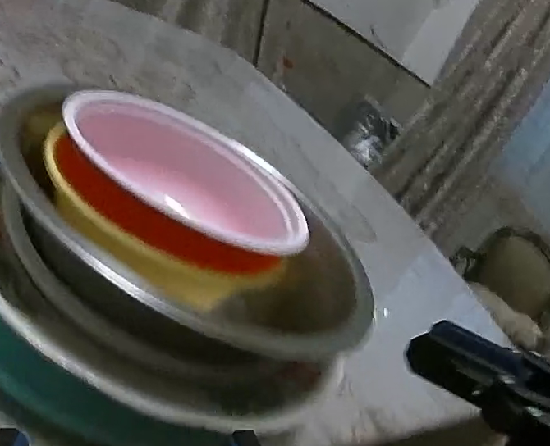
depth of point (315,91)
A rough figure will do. Approximately 289 cm.
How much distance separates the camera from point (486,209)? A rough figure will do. Approximately 252 cm.
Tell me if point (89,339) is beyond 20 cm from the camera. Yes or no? No.
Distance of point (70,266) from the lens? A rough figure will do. Approximately 15 cm.
